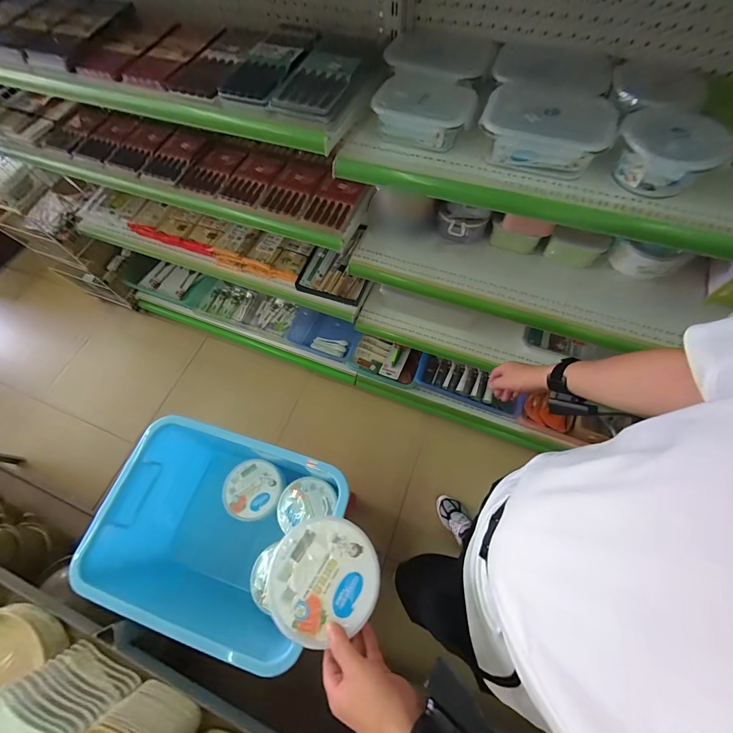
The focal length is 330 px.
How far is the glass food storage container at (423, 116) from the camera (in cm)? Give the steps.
Edge pixels: (370, 103), (471, 124)
Physical size ≈ 18.3 cm
Size in pixels = √((471 - 370)² + (124 - 103)²) = 103 px
Distance = focal length · physical size / size in pixels = 330 · 18.3 / 103 = 58.6 cm
